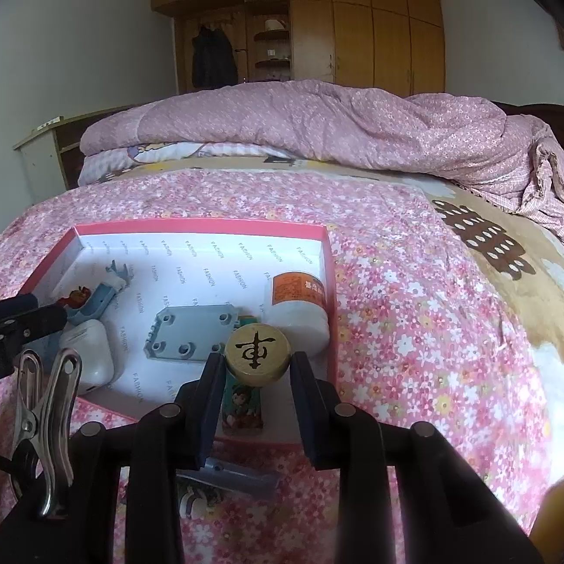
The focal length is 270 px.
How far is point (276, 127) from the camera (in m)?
0.59
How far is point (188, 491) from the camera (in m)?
0.11
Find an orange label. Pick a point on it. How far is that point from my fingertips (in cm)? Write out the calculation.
Where the fingertips would meet: pixel (261, 365), depth ≈ 12.9 cm
Orange label: pixel (291, 286), depth ≈ 16.2 cm
Forward = object depth − fingertip depth = 16.2 − 12.9 = 3.3 cm
Right of the fingertips ≈ 1.9 cm
Down from the fingertips ≈ -3.9 cm
Straight-line distance = √(forward² + right² + down²) = √(3.3² + 1.9² + (-3.9)²) = 5.5 cm
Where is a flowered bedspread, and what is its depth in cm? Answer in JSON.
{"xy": [431, 345], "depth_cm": 15.5}
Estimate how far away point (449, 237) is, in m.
0.29
